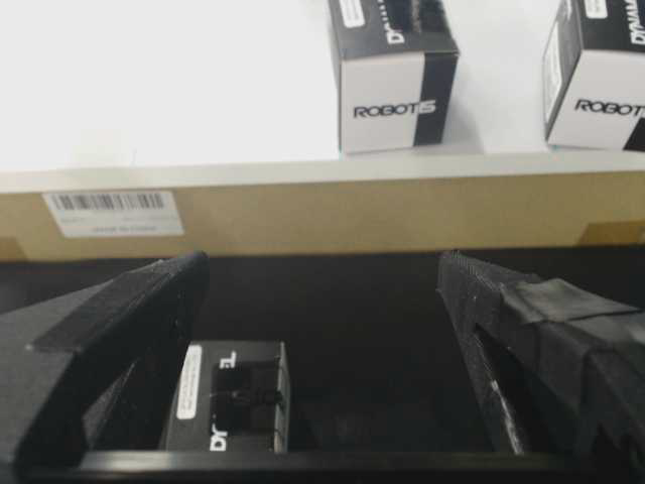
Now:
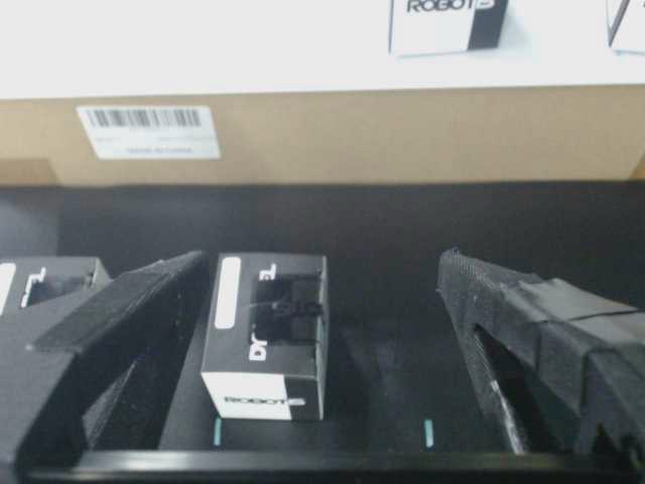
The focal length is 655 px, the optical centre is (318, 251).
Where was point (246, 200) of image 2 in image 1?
[210, 272]
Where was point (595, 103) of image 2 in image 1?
[538, 183]
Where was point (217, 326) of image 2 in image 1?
[179, 416]
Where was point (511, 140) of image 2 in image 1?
[462, 215]
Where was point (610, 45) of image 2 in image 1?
[546, 140]
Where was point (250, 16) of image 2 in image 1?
[207, 112]
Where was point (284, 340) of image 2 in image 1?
[244, 430]
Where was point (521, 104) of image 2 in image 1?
[469, 185]
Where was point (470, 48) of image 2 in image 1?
[415, 145]
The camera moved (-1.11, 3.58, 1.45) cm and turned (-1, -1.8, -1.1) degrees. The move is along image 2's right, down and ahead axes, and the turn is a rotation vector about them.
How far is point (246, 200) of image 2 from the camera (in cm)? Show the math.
Match in image 1: (210, 272)
Lens distortion: small
Without the rotation = (210, 272) rotated by (1, 1.8, 1.1) degrees = (231, 259)
Parallax in y = 259 - 200 = 59 px
Pixels from centre = 259 - 251 = 8 px
Depth = (focal length * move down - pixels from centre * move ahead) / parallax = (655 * 3.58 - 8 * 1.45) / 59 = (2344.9 - 11.6) / 59 = 2333.3 / 59 = 39.5 cm
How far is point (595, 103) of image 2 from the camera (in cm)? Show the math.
Match in image 1: (538, 183)
Lens distortion: small
Without the rotation = (538, 183) rotated by (1, 1.8, 1.1) degrees = (563, 175)
Parallax in y = 175 - 103 = 72 px
Pixels from centre = 175 - 251 = -76 px
Depth = (focal length * move down - pixels from centre * move ahead) / parallax = (655 * 3.58 - (-76) * 1.45) / 72 = (2344.9 - (-110.2)) / 72 = 2455.1 / 72 = 34.1 cm
